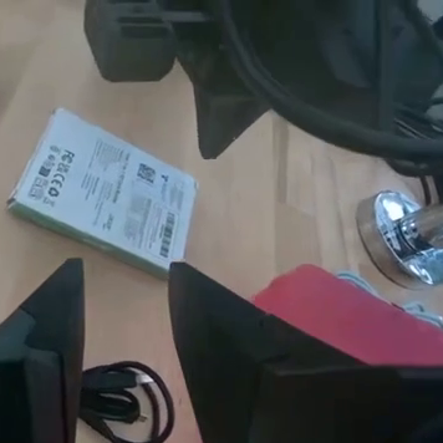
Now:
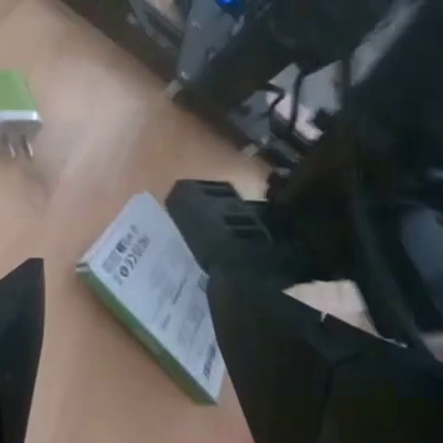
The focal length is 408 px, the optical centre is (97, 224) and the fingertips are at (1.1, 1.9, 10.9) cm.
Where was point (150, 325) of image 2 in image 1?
[92, 230]
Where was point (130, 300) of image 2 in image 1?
[65, 216]
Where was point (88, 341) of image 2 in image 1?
[32, 255]
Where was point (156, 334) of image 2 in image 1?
[100, 236]
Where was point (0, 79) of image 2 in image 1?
out of view
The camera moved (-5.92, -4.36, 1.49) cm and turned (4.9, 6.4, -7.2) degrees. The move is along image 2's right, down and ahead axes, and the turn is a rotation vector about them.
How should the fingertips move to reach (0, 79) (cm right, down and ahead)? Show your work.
In image 1: out of view, so can't triangulate
Depth ≈ 23.8 cm
Right of the camera = (x − centre x) × depth / focal length = (0 − 97) × 23.8 / 408 = -5.7 cm
Down from the camera = (y − centre y) × depth / focal length = (79 − 224) × 23.8 / 408 = -8.5 cm
From the fingertips = (right, down, depth) − fingertips = (-5.7, -8.5, 23.8) − (1.1, 1.9, 10.9) = (-6.8, -10.4, 12.9) cm
Between the fingers? no
